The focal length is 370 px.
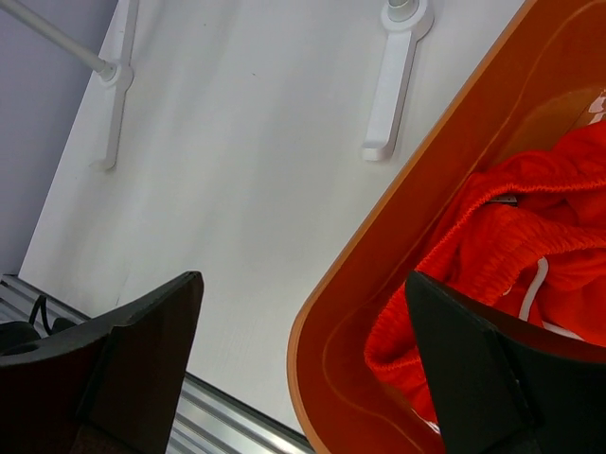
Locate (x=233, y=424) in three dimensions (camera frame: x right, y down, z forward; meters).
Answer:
(-0.089, 0.234, 0.445)

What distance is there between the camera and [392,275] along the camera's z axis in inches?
13.22

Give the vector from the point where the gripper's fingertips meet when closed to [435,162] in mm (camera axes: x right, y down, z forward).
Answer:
(93, -68, 114)

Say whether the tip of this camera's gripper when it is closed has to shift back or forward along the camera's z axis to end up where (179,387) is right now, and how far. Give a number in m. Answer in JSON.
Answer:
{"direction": "back", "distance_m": 0.023}

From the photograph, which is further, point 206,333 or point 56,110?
point 56,110

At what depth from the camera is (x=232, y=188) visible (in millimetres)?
520

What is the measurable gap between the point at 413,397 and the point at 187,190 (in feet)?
1.373

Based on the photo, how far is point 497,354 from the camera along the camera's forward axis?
8.1cm

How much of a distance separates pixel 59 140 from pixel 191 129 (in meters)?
0.356

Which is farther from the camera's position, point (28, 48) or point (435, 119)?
point (28, 48)

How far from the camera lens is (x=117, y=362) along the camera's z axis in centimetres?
8.5

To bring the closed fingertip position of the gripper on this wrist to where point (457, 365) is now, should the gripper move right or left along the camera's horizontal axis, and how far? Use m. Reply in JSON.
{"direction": "right", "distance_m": 0.044}

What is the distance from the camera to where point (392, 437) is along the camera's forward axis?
0.934ft

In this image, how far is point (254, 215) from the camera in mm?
495

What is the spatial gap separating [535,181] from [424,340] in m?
0.209

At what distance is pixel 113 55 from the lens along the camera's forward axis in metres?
0.678

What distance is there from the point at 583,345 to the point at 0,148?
863 mm

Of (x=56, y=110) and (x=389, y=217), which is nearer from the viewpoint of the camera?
(x=389, y=217)

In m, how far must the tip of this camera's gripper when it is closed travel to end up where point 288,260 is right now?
0.311

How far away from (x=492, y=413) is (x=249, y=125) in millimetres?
502

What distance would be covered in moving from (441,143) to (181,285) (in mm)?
201

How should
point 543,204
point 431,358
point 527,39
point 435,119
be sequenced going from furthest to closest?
point 435,119, point 543,204, point 527,39, point 431,358

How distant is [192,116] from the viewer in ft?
1.913

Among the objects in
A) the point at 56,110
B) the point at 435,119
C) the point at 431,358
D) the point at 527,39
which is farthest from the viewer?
the point at 56,110

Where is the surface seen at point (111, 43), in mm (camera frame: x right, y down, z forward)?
(-371, -357, 696)

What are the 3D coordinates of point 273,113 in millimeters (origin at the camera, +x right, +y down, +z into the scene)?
(-47, -163, 516)

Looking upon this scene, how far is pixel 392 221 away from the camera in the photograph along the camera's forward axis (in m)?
0.269
